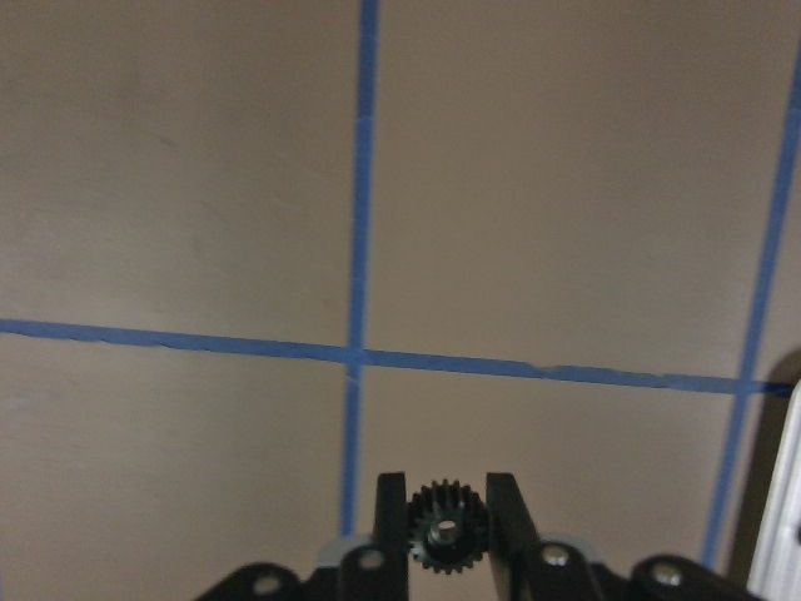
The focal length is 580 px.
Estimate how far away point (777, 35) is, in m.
0.309
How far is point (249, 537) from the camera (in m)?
0.382
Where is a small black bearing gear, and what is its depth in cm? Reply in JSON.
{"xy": [446, 512], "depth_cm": 14.1}
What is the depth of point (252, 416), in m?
0.362
